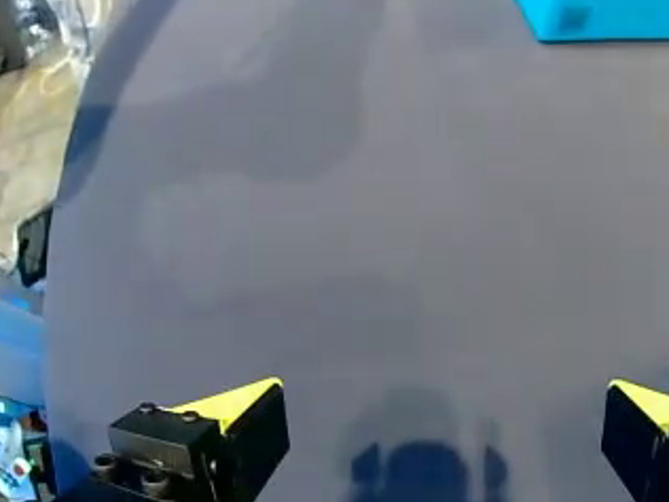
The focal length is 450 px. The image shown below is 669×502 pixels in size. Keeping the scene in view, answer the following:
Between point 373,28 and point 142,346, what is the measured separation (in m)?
0.450

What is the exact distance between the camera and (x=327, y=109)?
472 millimetres

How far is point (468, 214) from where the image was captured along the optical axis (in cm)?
40.2

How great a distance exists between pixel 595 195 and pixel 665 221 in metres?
0.084

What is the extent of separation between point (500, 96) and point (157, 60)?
464mm

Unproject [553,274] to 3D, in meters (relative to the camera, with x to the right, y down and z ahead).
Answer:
(0.196, 0.023, 0.368)

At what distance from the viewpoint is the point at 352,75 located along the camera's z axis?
486mm

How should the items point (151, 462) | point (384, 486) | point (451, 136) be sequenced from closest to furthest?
1. point (151, 462)
2. point (384, 486)
3. point (451, 136)

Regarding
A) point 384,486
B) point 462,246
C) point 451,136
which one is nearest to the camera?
point 384,486

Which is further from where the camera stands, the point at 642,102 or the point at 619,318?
the point at 642,102

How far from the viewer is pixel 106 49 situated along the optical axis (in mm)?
596

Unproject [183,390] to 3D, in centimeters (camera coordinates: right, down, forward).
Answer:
(-14.7, 12.9, 39.0)

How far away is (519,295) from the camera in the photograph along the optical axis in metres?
0.367

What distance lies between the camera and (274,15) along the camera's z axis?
549mm

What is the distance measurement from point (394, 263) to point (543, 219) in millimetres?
148

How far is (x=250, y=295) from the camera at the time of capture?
0.411 metres

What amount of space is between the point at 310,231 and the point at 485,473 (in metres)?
0.267

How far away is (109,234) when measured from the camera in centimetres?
46.5

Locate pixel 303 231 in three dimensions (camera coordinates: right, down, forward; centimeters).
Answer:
(-2.9, -1.8, 42.4)

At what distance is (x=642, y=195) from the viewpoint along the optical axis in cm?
37.6

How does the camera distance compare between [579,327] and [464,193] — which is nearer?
[579,327]

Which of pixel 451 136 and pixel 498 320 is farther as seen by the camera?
pixel 451 136

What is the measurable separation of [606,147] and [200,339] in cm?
45.9
